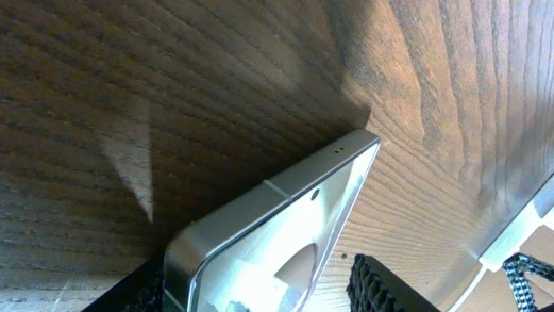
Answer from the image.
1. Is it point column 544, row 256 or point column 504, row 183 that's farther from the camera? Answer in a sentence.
Checking point column 544, row 256 against point column 504, row 183, the farther from the camera turns out to be point column 544, row 256.
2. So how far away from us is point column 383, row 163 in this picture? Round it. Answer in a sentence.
Measured from the camera, point column 383, row 163 is 15 centimeters away.
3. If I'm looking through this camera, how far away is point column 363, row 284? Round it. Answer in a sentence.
From the viewpoint of this photo, point column 363, row 284 is 9 centimeters away.
